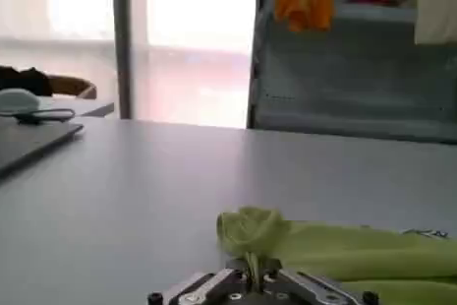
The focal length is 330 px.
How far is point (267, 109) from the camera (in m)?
1.218
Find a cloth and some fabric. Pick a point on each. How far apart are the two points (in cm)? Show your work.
Cloth: at (305, 18), depth ≈ 101.2 cm
Fabric: at (449, 18), depth ≈ 100.4 cm
Gap in the image plane ≈ 45.0 cm
Depth gap = 101.2 − 100.4 = 0.8 cm
Straight-line distance = √(gap in the image plane² + depth gap²) = √(45.0² + 0.8²) = 45.0 cm
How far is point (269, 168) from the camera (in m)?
0.428
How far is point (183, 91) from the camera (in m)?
1.706
